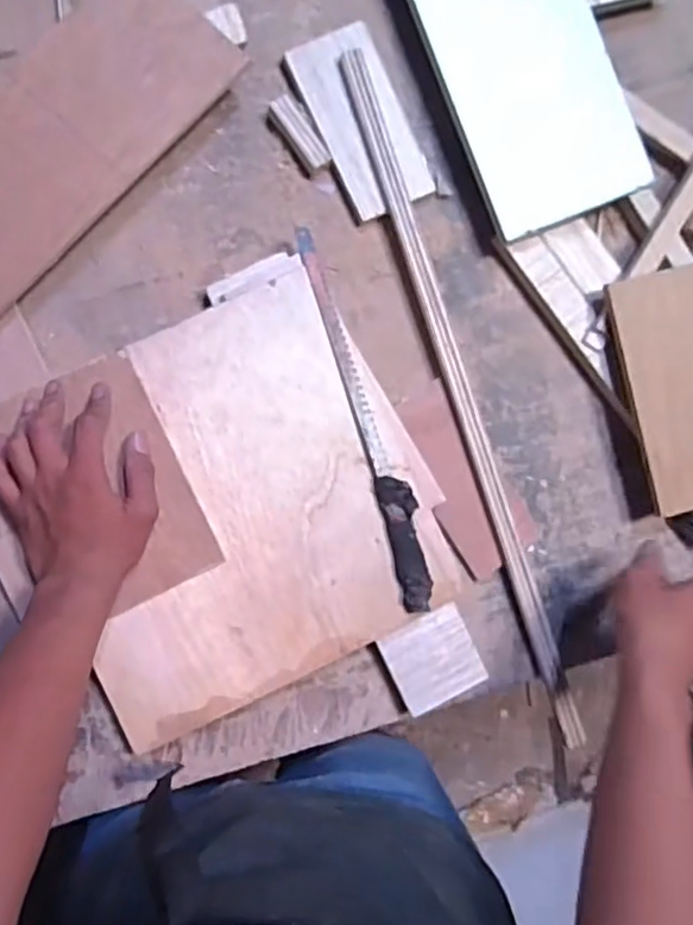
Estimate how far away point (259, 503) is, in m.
0.549
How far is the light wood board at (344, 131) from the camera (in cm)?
58.0
